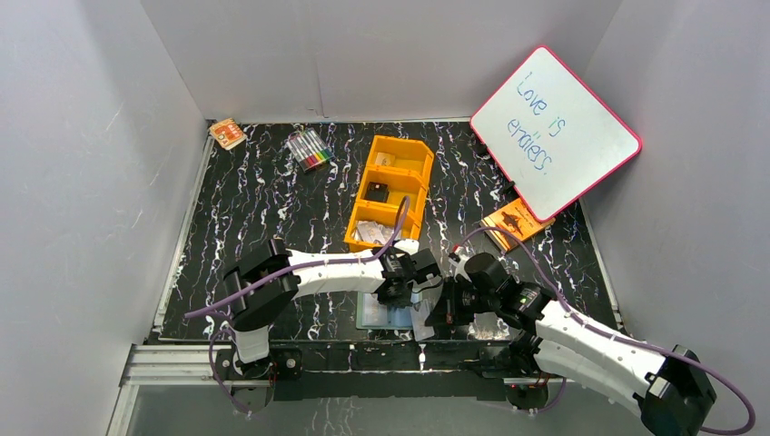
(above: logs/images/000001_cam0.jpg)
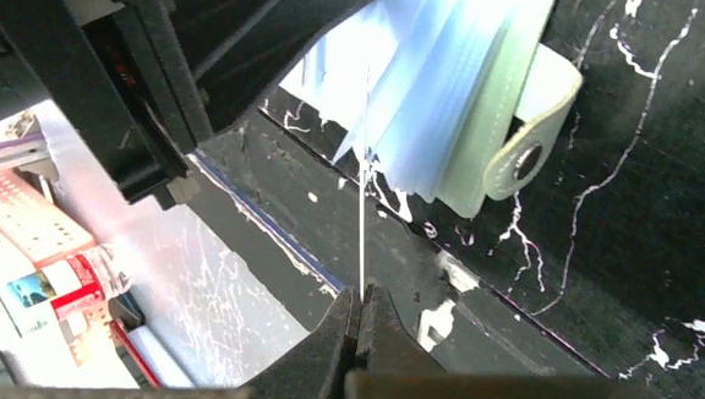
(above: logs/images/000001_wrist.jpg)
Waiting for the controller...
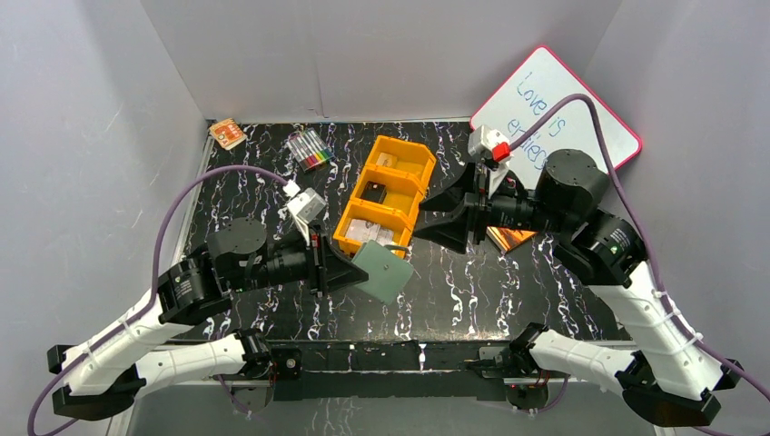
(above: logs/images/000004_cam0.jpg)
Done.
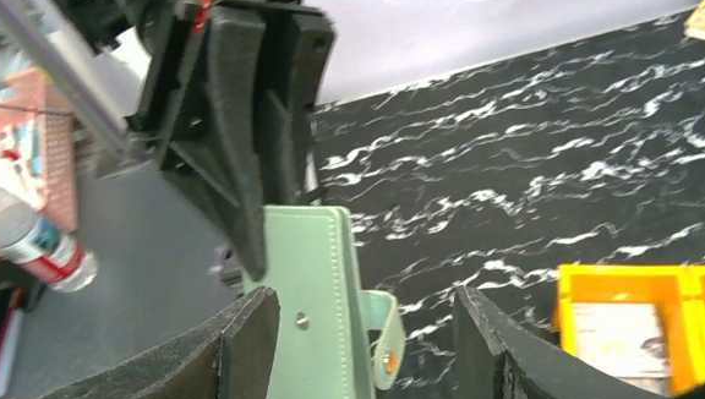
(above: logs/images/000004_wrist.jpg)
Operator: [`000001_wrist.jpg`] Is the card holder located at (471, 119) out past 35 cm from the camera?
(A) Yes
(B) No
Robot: (B)
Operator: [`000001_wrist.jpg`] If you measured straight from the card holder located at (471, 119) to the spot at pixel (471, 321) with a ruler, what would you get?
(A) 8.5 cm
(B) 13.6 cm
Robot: (A)
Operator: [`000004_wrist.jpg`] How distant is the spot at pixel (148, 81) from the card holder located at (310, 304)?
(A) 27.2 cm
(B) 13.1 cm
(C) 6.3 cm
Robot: (B)
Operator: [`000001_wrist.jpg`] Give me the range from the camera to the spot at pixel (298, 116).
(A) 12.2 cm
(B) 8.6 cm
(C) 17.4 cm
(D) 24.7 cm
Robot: (D)
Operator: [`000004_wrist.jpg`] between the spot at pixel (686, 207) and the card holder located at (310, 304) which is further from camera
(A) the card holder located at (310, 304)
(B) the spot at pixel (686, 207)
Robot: (B)
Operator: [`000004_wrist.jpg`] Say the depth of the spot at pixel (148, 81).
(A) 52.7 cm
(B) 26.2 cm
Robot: (B)
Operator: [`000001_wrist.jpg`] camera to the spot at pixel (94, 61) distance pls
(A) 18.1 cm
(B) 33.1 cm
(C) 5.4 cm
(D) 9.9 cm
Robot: (D)
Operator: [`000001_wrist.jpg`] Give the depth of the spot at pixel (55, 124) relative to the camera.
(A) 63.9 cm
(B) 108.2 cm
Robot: (A)
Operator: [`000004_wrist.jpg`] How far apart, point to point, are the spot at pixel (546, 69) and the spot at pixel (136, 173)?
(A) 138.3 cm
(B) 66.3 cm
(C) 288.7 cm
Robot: (B)
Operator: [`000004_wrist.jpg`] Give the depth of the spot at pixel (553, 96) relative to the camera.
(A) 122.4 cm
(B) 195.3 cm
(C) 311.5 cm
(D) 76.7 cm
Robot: (D)
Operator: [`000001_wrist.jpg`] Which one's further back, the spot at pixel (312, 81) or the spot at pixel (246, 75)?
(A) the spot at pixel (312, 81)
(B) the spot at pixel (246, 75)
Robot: (A)
